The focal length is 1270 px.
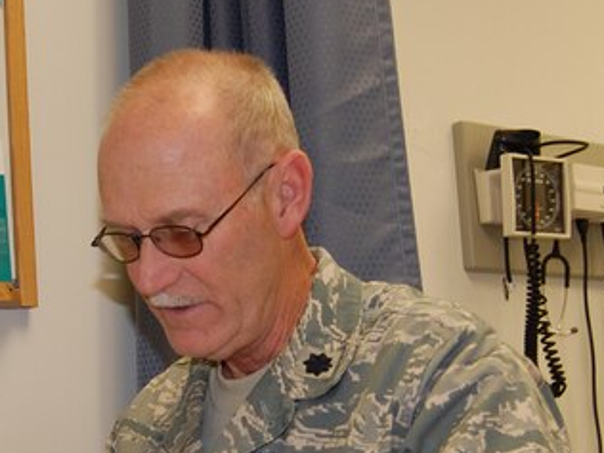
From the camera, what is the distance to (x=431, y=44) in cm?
272

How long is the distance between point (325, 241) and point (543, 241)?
3.16ft

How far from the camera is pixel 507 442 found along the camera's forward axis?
1.22 m

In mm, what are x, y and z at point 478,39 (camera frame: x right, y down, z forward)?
(370, -395, 2843)

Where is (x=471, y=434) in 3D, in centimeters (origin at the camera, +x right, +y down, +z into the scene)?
(16, 20, 123)

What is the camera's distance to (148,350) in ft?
6.57

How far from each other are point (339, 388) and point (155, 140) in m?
0.35

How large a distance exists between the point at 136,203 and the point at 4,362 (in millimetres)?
561

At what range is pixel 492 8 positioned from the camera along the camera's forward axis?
2893 mm

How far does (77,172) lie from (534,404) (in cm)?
100

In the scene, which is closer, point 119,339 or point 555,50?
point 119,339

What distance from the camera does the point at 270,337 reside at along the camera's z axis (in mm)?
1531

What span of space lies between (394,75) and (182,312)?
0.77 m

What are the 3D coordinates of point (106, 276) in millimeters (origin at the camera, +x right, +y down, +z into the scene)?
(-317, 79, 2039)

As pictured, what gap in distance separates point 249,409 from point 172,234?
0.22 m

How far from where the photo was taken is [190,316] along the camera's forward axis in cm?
148

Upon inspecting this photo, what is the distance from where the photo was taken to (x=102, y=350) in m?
2.02

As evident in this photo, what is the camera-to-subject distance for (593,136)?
3.11 m

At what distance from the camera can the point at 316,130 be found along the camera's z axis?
2.03 meters
